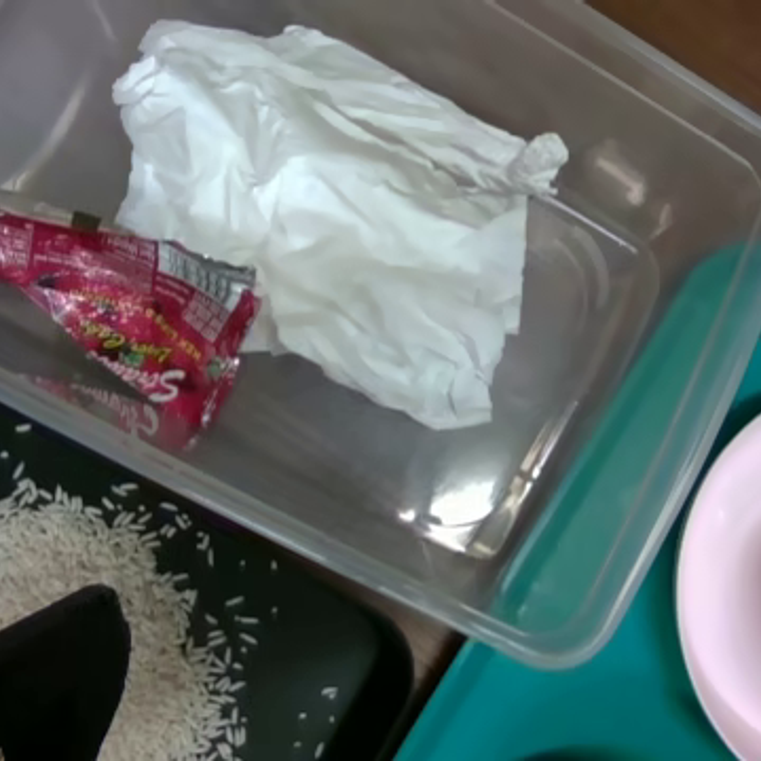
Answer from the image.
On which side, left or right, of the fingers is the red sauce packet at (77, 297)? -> Hmm, left.
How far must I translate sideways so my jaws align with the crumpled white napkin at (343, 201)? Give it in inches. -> For the crumpled white napkin at (343, 201): 1.8 inches to the left.
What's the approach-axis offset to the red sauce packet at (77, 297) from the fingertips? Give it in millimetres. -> Approximately 174 millimetres.
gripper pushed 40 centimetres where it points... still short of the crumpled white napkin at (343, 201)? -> No
